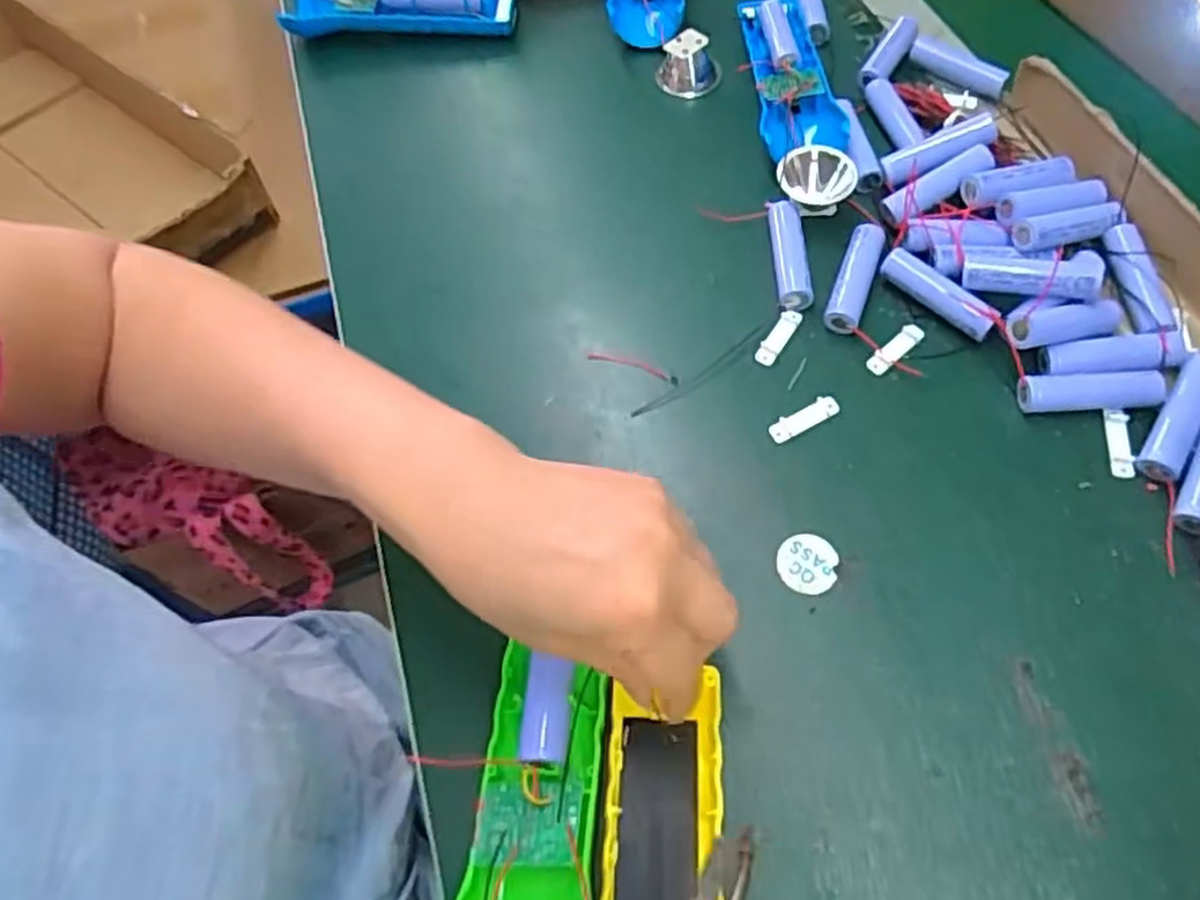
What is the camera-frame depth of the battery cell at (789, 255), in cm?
44.1
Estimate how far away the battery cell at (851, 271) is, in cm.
42.9
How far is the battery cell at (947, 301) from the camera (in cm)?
42.0
